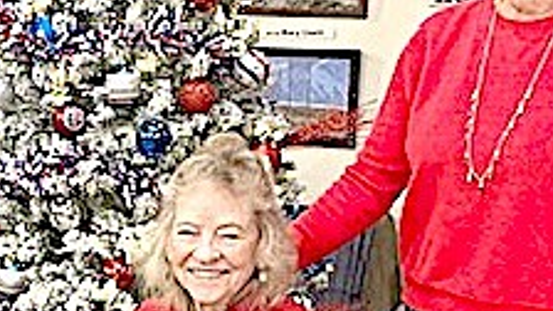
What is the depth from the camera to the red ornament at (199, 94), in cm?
252.1
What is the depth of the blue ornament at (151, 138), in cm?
251.2
